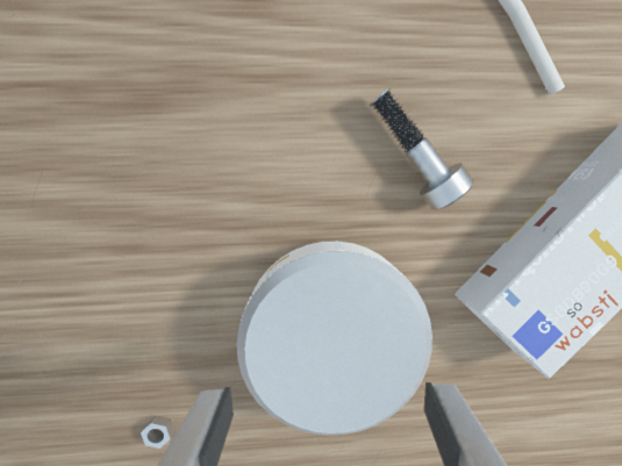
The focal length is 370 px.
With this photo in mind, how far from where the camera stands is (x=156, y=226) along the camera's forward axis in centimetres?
17.9

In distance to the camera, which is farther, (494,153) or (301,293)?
(494,153)

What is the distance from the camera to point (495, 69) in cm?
17.2

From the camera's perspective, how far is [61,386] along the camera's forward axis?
7.41 inches

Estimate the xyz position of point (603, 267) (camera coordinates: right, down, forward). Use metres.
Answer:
(0.130, 0.016, 0.155)

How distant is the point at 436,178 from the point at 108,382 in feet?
0.623

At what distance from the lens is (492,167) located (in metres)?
0.178

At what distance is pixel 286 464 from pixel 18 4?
251 mm

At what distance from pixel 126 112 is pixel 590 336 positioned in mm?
234

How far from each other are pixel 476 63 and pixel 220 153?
12.7cm

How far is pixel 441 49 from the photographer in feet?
0.560

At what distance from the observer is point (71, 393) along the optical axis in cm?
18.9

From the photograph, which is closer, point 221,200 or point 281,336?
point 281,336

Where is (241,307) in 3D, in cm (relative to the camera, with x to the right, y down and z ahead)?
(-3.5, 3.8, 18.5)

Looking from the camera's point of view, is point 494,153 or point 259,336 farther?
point 494,153

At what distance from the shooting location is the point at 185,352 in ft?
0.615

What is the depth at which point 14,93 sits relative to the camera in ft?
0.558
